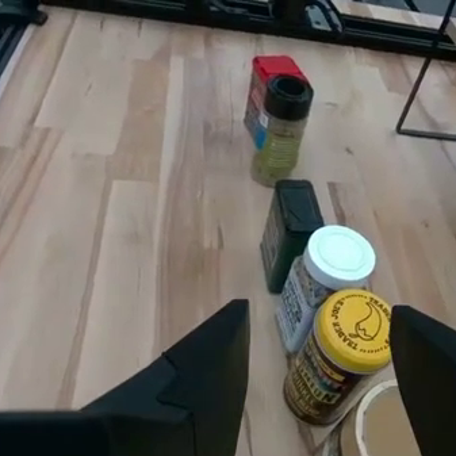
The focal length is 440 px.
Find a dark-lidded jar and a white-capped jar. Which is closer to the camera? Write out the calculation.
Dark-lidded jar: pixel (282, 127), depth ≈ 40.8 cm
White-capped jar: pixel (336, 264), depth ≈ 27.4 cm
Compare the depths: 27.4 < 40.8
Closer: white-capped jar
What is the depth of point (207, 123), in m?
0.515
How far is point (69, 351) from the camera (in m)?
0.316
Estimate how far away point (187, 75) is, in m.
0.571
